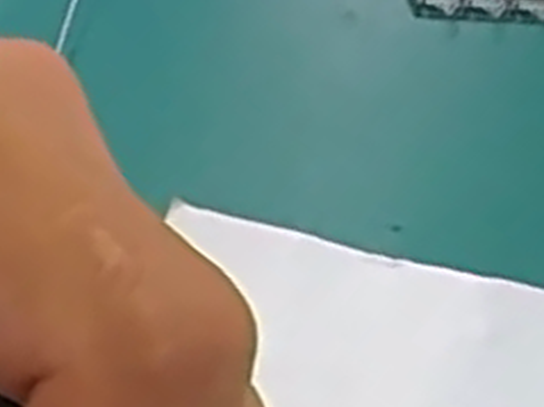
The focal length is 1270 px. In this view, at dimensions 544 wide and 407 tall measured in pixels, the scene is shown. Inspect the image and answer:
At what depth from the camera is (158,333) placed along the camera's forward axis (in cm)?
10.3

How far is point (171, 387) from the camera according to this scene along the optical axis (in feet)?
0.339

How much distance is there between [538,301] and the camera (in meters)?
0.223

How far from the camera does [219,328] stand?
0.106 m

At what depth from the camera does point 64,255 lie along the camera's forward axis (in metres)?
0.107

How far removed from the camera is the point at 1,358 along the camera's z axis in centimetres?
10.9

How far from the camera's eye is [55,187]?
0.358 ft

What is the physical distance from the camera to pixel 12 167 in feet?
0.364

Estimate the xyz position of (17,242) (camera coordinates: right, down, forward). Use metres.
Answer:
(-0.022, 0.003, 0.108)

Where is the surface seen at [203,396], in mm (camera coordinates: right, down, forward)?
(-6, 16, 107)

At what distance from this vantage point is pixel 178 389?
0.104 meters
